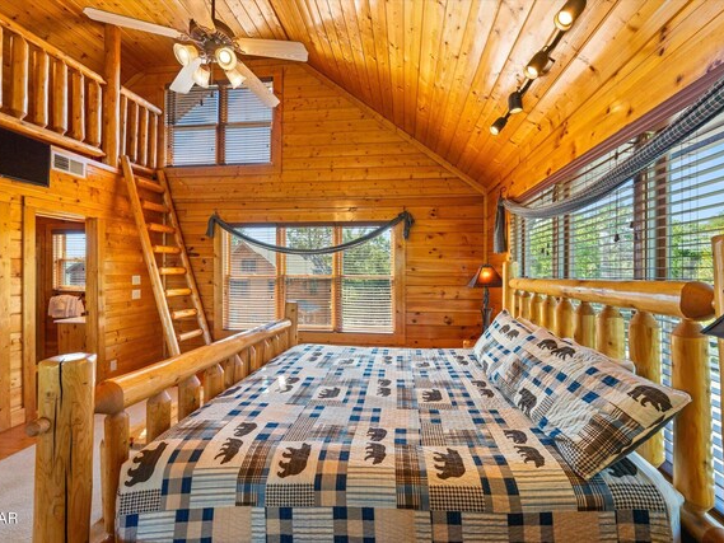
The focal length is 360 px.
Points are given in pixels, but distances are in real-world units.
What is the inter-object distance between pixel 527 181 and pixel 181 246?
396 centimetres

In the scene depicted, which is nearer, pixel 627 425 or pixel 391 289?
pixel 627 425

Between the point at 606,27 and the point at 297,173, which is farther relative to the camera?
the point at 297,173

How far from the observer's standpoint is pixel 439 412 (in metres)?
1.54

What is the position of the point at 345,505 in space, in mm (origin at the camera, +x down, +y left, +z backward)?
(677, 47, -1054)

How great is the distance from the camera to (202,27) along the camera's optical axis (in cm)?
234

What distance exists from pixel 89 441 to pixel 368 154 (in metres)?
3.89

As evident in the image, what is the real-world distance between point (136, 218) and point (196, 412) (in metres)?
3.22

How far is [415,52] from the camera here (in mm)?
2494

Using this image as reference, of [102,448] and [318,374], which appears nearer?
[102,448]

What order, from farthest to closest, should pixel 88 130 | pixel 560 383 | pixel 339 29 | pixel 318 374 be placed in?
pixel 88 130 → pixel 339 29 → pixel 318 374 → pixel 560 383

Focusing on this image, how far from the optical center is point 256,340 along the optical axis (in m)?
2.25

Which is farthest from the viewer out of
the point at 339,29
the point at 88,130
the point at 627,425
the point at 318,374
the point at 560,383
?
the point at 88,130

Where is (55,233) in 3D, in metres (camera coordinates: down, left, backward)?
(-0.52, 4.20, -5.06)

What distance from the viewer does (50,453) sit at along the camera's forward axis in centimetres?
106

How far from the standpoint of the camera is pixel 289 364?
2.27 m

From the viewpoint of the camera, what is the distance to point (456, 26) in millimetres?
1986

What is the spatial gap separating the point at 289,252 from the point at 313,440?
333cm

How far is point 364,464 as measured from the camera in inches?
43.9

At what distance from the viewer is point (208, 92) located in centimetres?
484

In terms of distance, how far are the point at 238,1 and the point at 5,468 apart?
4213mm

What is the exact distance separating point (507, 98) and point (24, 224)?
4.00 meters

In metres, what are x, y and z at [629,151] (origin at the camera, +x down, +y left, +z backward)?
(-0.58, -1.29, -1.73)
